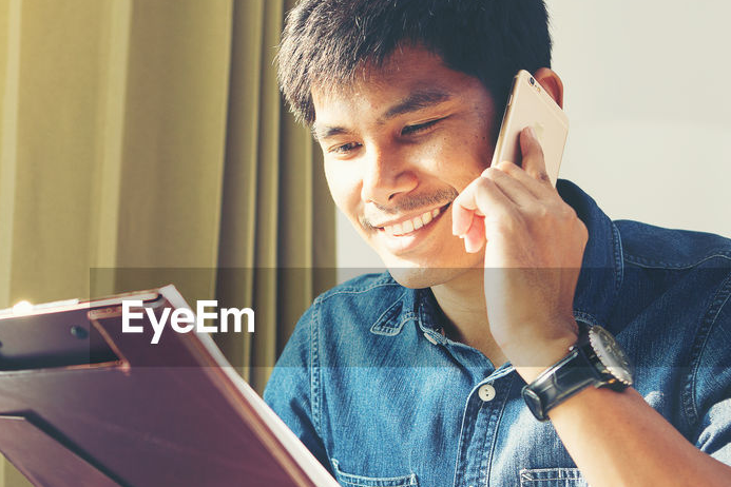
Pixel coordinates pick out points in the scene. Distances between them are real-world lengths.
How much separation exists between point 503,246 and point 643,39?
1.78 metres

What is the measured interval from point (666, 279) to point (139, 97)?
106 cm

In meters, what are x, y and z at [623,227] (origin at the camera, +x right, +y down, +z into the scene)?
(0.28, -0.02, 1.15)

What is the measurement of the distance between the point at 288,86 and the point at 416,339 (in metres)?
0.32

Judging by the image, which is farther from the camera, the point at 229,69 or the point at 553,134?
the point at 229,69

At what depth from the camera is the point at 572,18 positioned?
2.46m

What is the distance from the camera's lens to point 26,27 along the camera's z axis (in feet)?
5.27

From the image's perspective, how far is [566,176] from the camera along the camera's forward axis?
96.2 inches

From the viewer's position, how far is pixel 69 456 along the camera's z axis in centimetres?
69

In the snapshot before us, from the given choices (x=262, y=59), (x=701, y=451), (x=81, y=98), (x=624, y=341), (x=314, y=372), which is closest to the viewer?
(x=701, y=451)

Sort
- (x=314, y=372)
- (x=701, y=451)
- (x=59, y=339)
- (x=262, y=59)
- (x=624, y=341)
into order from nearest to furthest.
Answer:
(x=59, y=339) → (x=701, y=451) → (x=624, y=341) → (x=314, y=372) → (x=262, y=59)

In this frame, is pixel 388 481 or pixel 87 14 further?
pixel 87 14

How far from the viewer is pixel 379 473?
1.14 meters

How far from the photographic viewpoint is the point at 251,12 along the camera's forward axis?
1.97 meters

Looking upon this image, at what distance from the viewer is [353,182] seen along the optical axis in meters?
1.13

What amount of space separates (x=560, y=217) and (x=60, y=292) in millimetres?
989

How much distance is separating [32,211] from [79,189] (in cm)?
9

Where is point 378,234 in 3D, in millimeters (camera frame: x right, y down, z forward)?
(13, -9, 1139)

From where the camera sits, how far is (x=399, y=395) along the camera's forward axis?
1.17 meters

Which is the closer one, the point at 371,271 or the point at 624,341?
the point at 624,341

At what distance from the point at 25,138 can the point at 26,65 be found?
0.11 metres

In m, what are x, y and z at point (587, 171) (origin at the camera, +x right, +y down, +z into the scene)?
(0.50, -0.16, 2.44)

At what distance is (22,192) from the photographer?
1.57m
